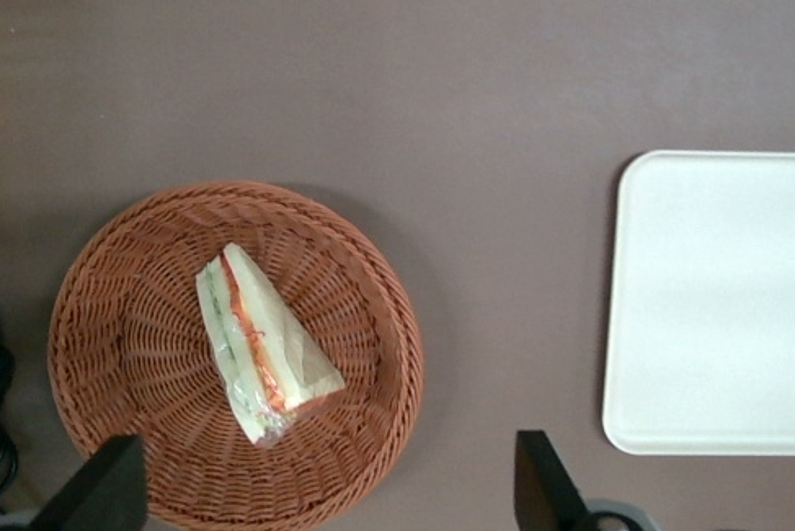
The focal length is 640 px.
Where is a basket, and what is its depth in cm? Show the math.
Position in the image: (131, 353)
Endpoints: (97, 235), (379, 478)
Span in pixels = sqrt((379 - 97)**2 + (478 - 235)**2) = 372 px
Physical span ~ 28.8 cm
Distance = focal length * physical span / span in pixels = 640 * 28.8 / 372 = 49.5 cm
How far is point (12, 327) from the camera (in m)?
0.541
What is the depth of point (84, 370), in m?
0.509
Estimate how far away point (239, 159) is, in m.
0.519
